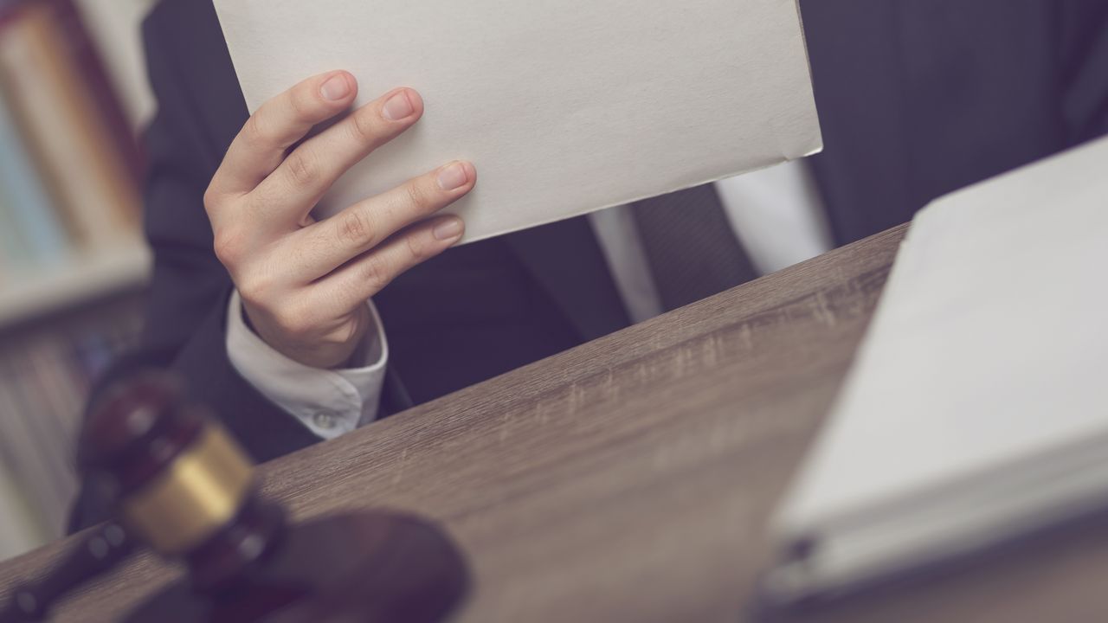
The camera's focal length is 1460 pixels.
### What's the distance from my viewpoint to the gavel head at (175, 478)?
Measured from the camera, the gavel head at (175, 478) is 50cm away.

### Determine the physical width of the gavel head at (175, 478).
For the gavel head at (175, 478), the width is 5cm.

